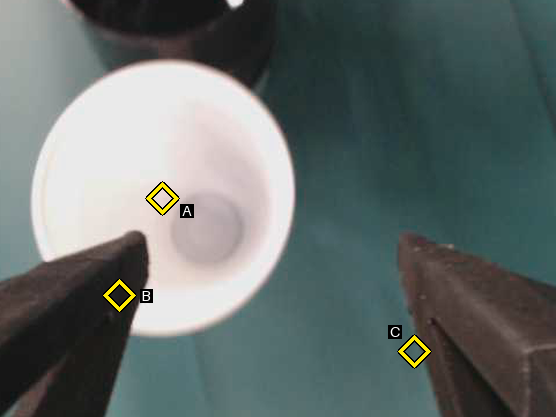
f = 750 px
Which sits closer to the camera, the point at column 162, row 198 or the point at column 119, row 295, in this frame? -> The point at column 119, row 295.
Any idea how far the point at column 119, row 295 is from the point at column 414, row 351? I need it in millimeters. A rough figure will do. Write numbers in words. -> One hundred seventy-two millimetres.
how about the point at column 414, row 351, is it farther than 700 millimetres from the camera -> No.
